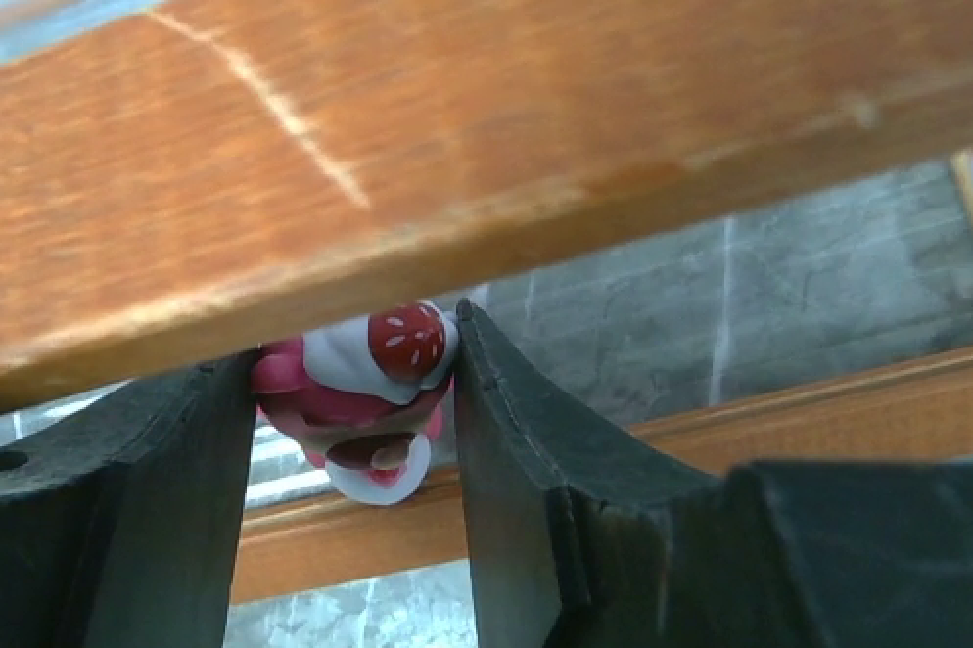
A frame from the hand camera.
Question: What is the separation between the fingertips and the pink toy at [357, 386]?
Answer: About 21 millimetres

